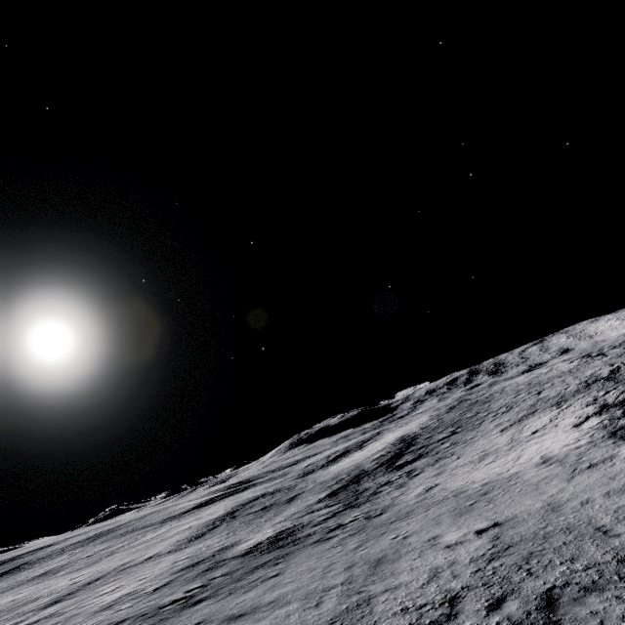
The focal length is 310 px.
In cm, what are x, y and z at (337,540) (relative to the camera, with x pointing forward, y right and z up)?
(1463, 117, -1068)

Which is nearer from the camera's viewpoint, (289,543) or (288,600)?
(288,600)

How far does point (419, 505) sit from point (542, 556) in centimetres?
841

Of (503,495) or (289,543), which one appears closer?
(503,495)

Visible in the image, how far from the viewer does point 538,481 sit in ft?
43.5

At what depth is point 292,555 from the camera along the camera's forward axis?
14.5 m

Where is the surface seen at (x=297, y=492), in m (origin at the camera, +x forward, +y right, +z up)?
(31.33, -1.52, -18.06)

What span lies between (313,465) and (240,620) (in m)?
45.1

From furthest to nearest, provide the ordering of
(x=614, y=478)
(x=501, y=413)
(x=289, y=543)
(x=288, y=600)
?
(x=501, y=413)
(x=289, y=543)
(x=614, y=478)
(x=288, y=600)

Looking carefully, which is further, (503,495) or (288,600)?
(503,495)

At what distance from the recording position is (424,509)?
15.0 metres

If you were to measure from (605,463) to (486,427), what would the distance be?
1667 centimetres

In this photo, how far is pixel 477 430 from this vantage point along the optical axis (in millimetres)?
28422

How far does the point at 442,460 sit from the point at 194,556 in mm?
18271

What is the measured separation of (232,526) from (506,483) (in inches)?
838

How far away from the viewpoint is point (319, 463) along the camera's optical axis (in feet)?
170

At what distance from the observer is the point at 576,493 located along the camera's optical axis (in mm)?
10977

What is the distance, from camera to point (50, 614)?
693 inches

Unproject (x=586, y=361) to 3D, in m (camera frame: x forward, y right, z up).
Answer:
(39.41, 34.54, -6.22)

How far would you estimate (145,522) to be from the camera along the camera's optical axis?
162 ft

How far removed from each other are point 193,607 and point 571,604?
12535 millimetres

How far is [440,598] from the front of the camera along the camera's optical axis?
7.92 metres

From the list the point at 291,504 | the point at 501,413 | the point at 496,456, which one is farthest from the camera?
the point at 501,413
